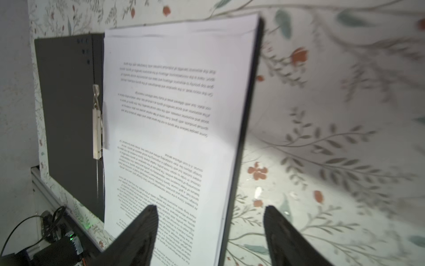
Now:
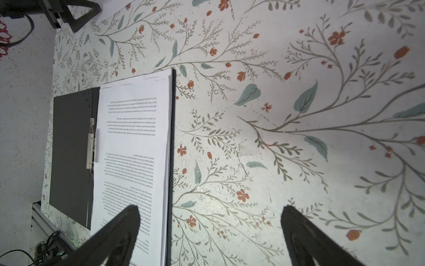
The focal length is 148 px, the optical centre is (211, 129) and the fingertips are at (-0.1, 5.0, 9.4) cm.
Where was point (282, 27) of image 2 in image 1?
out of view
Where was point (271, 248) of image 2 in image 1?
out of view
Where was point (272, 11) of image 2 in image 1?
out of view
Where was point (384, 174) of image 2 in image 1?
out of view
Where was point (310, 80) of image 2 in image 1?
out of view
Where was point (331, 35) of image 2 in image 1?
out of view
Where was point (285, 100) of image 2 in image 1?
out of view
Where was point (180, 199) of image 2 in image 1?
[243, 238]
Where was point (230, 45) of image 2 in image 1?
out of view
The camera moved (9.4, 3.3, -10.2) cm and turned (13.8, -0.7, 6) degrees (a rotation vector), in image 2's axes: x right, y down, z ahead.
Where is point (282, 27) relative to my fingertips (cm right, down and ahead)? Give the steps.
Same point in image 1: out of view, so can't triangulate
Estimated depth: about 16.6 cm
Right of the camera: about 7.9 cm
Down from the camera: about -10.7 cm
Offset = (right, down, depth) - fingertips = (7.9, -10.7, 16.6) - (-0.1, 5.0, 9.4) = (8.0, -15.7, 7.2) cm
Between the fingers? no
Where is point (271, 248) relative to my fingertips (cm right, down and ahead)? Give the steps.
Same point in image 1: out of view, so can't triangulate
Estimated depth: about 16.3 cm
Right of the camera: about 6.7 cm
Down from the camera: about 12.3 cm
Offset = (right, down, depth) - fingertips = (6.7, 12.3, 16.3) - (-0.1, 5.0, 9.4) = (6.8, 7.3, 6.9) cm
Between the fingers? no
